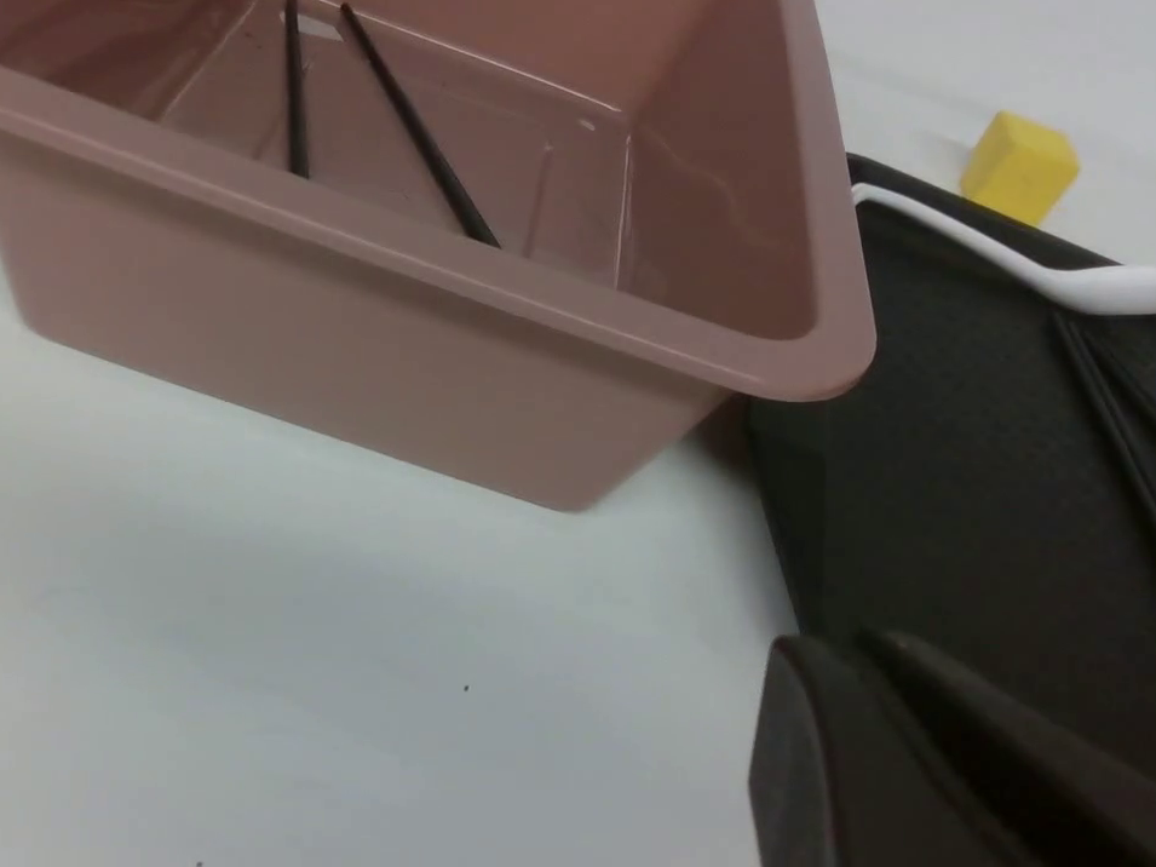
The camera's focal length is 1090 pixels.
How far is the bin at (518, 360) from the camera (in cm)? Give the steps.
Physical size ~ 20.2 cm
Edge pixels: (0, 252), (858, 252)
Apparent size = 858 - 0 = 858 px
Depth = focal length * physical size / apparent size = 1090 * 20.2 / 858 = 25.7 cm
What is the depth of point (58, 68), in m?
0.291
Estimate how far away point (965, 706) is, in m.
0.099
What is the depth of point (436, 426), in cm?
27.5
